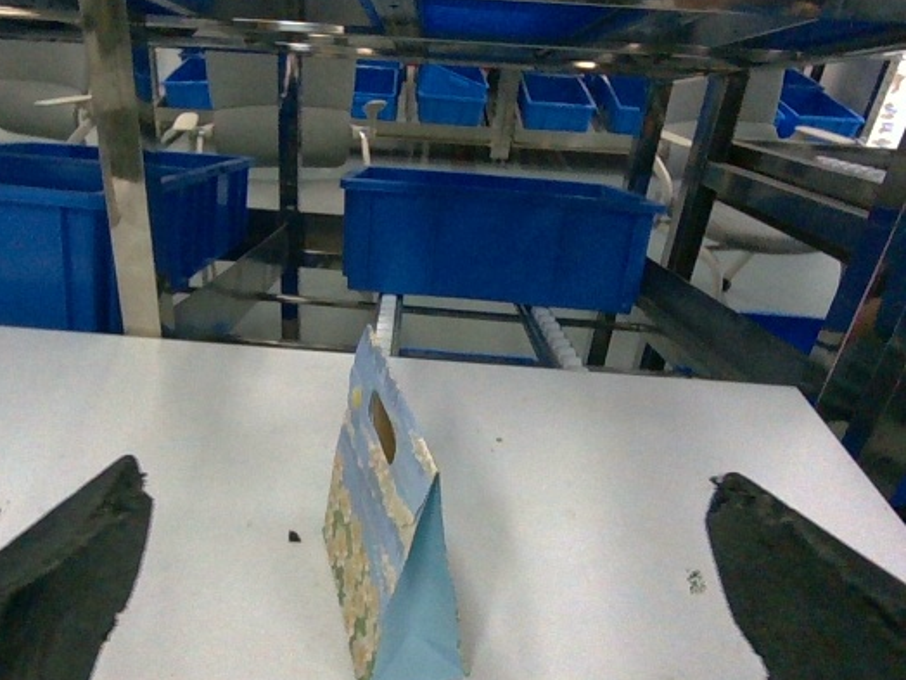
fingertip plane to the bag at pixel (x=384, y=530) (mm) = 168
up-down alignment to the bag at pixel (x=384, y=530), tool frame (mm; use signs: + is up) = -188
